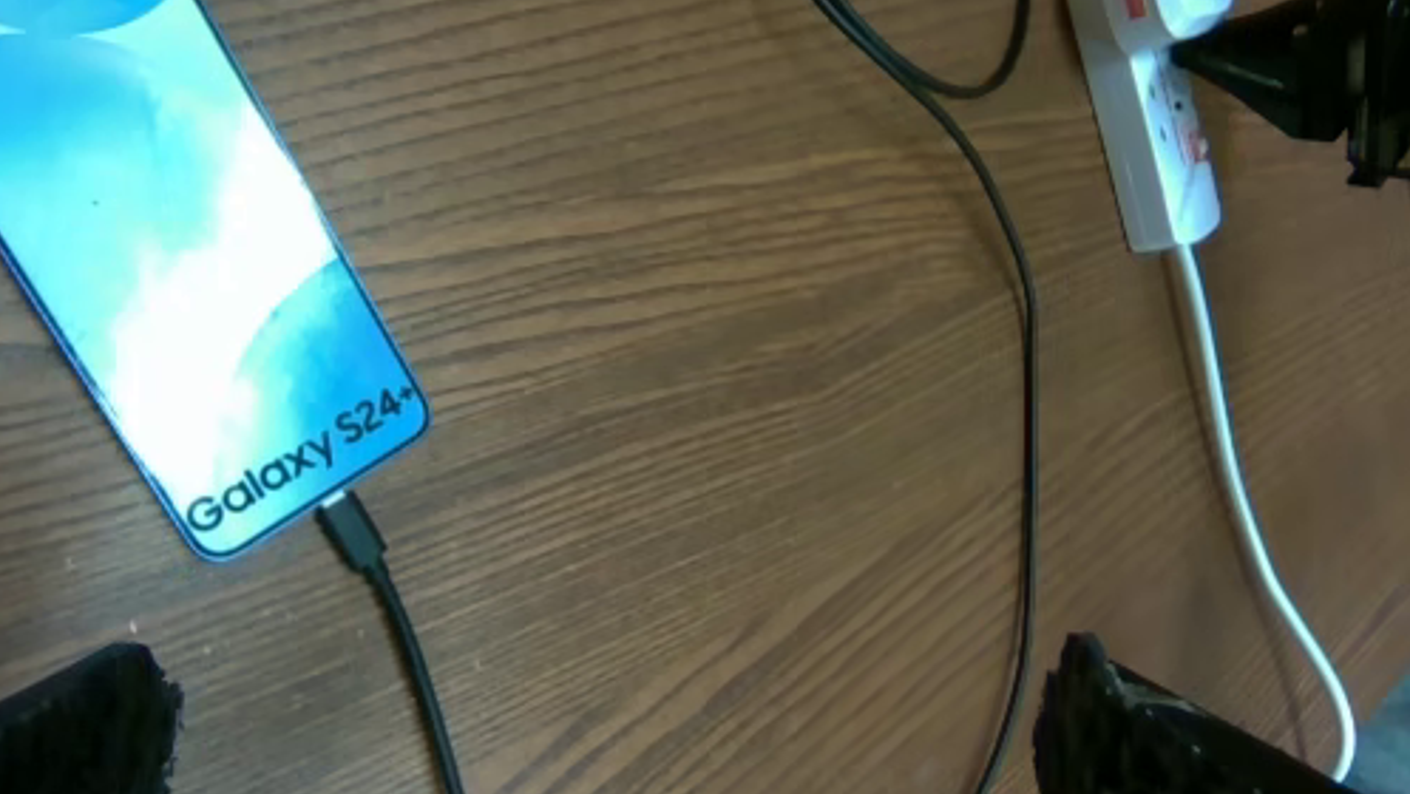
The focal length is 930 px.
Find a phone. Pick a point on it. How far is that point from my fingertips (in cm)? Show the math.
Where the fingertips would meet: pixel (608, 696), depth ≈ 9.5 cm
Phone: pixel (58, 60), depth ≈ 23.2 cm
Forward = object depth - fingertip depth = 23.2 - 9.5 = 13.7 cm
Right of the fingertips ≈ -14.1 cm
Down from the fingertips ≈ -11.2 cm
Total distance = √(forward² + right² + down²) = √(13.7² + (-14.1)² + (-11.2)²) = 22.6 cm
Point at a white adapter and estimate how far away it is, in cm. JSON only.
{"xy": [1147, 1], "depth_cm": 43.8}
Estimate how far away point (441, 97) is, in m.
0.295
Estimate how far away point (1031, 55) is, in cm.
46.3
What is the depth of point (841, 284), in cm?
38.0
